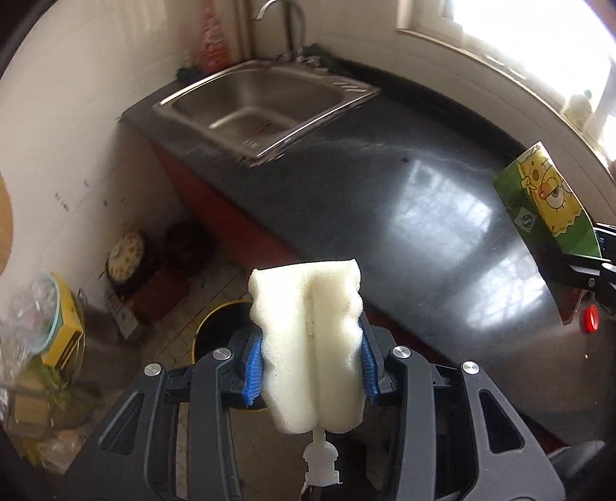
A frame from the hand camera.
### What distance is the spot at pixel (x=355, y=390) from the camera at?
8.1 centimetres.

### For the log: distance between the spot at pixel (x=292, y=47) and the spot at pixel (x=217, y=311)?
78.0 centimetres.

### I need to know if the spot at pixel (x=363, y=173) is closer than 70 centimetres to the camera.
Yes.

